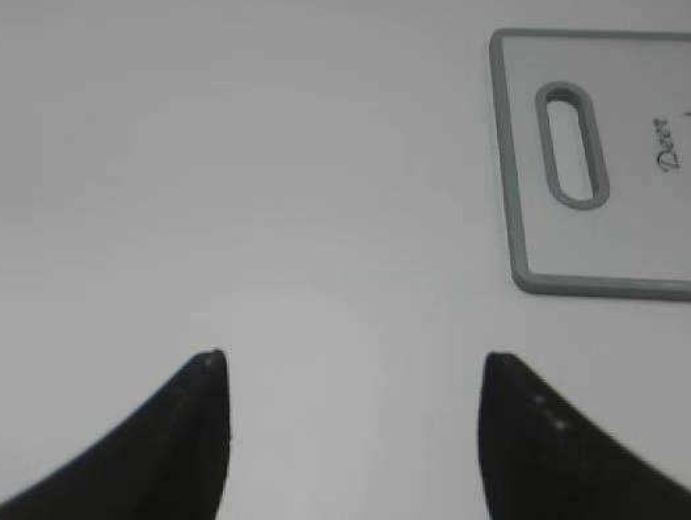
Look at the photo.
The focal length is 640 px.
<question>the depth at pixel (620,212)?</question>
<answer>The camera is 42.8 centimeters from pixel (620,212).</answer>
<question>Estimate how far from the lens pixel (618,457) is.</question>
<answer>Roughly 8.3 centimeters.</answer>
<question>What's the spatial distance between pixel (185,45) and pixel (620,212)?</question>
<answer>Roughly 35.6 centimeters in a straight line.</answer>
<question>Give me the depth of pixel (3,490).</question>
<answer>About 34.8 centimeters.</answer>
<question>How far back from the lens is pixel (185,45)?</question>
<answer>52.0 centimeters, roughly.</answer>
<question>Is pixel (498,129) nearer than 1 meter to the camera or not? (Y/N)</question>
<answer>Y</answer>
